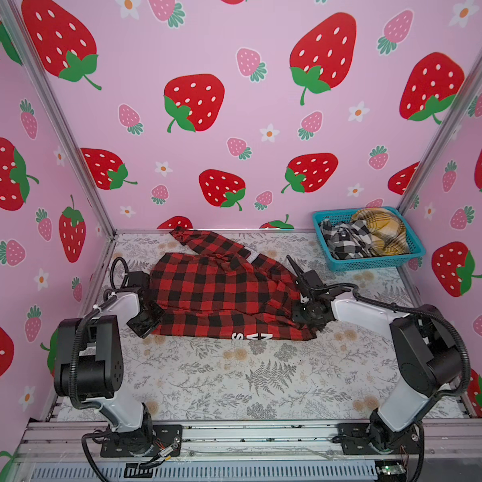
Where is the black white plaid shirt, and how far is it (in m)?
(353, 239), 1.076 m
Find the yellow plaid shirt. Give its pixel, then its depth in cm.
(388, 234), 108.9 cm
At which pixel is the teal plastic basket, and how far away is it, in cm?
(417, 250), 105.4 cm
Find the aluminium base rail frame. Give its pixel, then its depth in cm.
(55, 452), 73.9 cm
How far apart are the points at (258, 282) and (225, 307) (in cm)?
15.2
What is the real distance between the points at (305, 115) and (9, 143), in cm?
81.3
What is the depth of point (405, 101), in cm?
87.6
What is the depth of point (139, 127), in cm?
93.0
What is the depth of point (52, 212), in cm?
85.0
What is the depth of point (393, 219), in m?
1.095
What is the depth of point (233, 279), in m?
1.068
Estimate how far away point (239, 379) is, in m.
0.857
